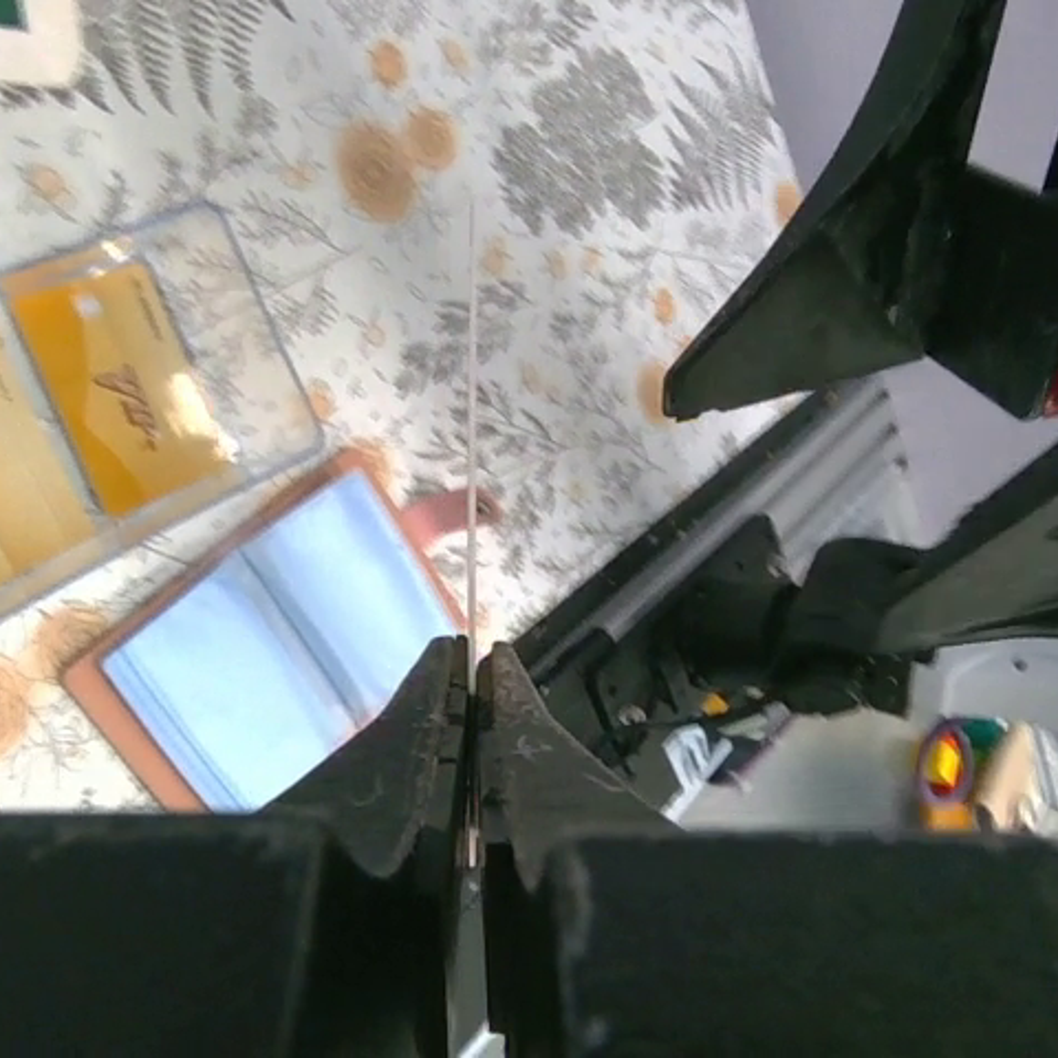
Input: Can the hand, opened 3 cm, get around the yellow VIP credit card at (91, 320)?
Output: No.
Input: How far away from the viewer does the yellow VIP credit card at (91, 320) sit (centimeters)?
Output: 35.2 cm.
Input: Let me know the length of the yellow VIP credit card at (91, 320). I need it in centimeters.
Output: 8.5 cm.
